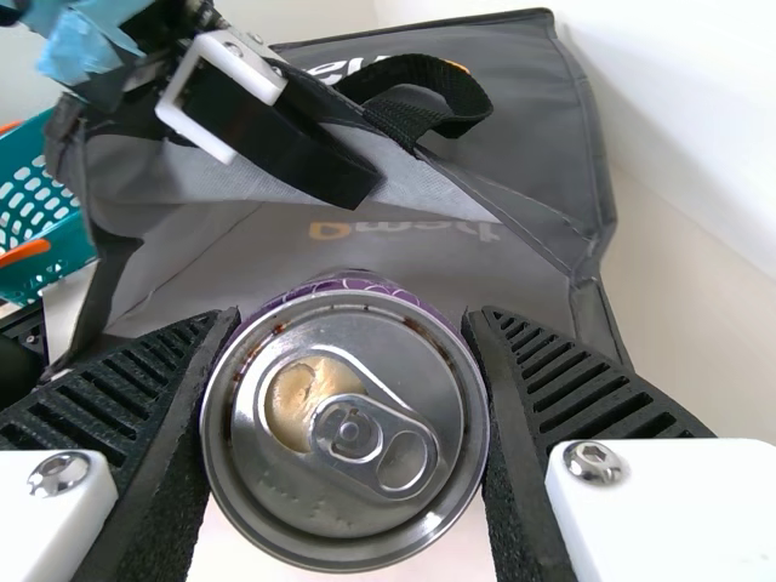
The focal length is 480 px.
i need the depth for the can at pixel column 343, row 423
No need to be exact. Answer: About 3 inches
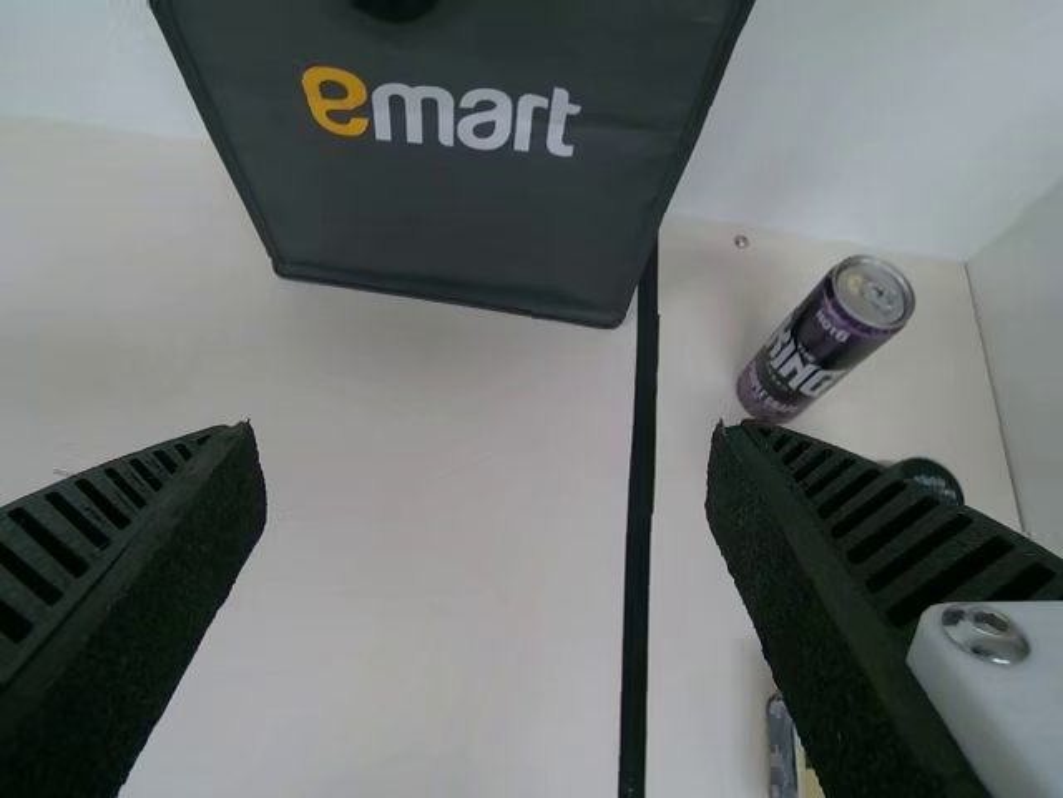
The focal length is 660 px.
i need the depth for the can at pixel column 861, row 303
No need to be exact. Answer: About 16 inches
